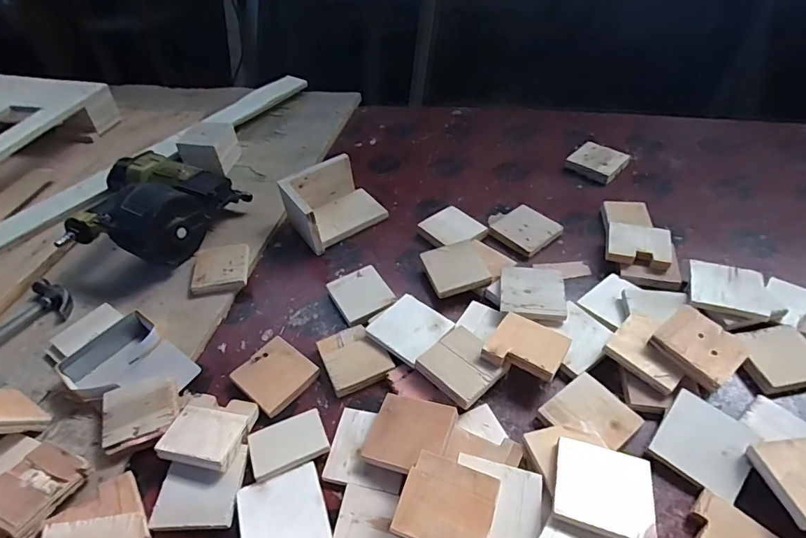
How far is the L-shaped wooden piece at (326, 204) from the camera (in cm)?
83.0
